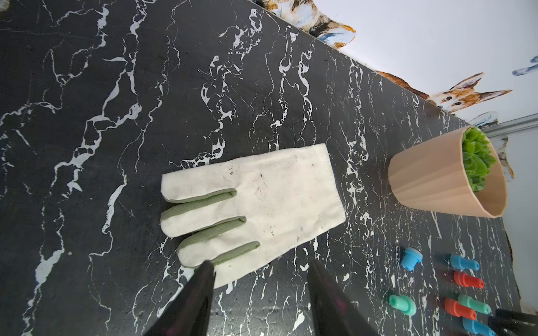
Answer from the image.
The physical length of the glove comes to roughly 25 cm.
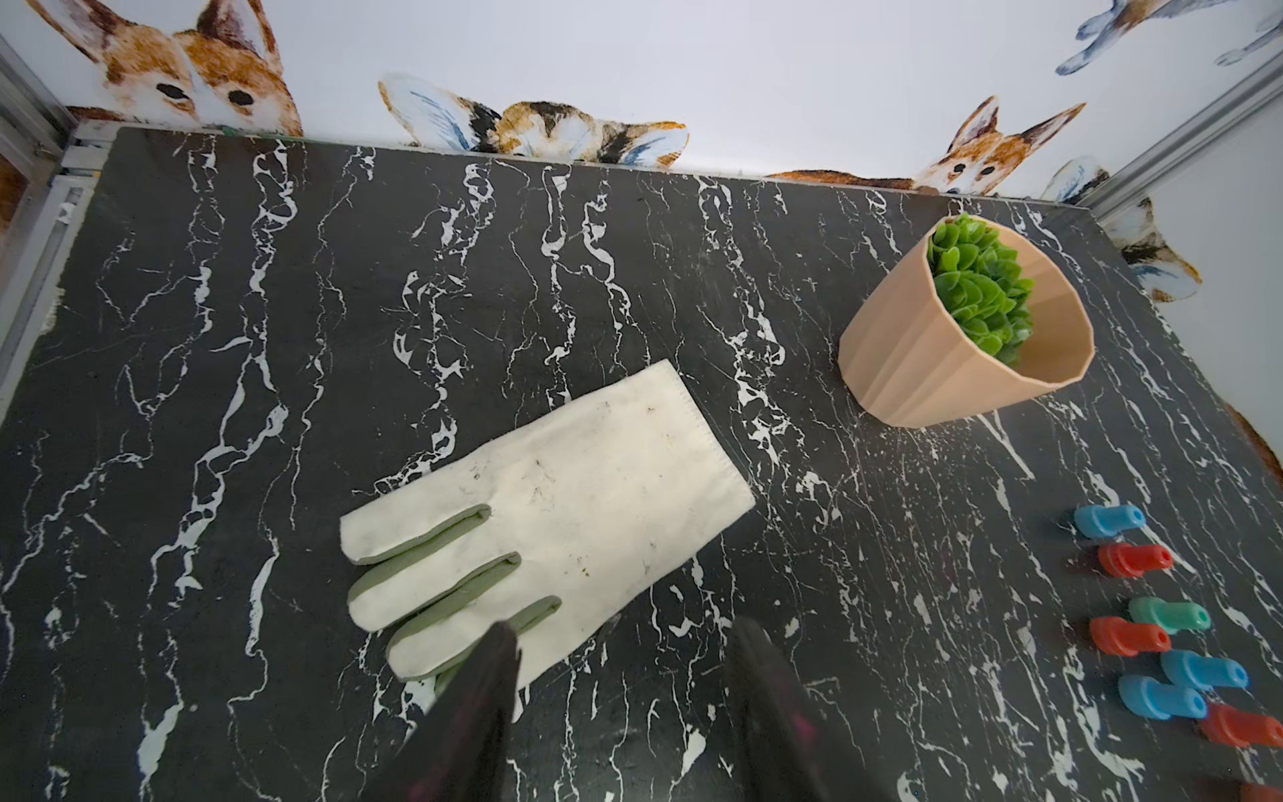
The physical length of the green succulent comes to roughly 10 cm.
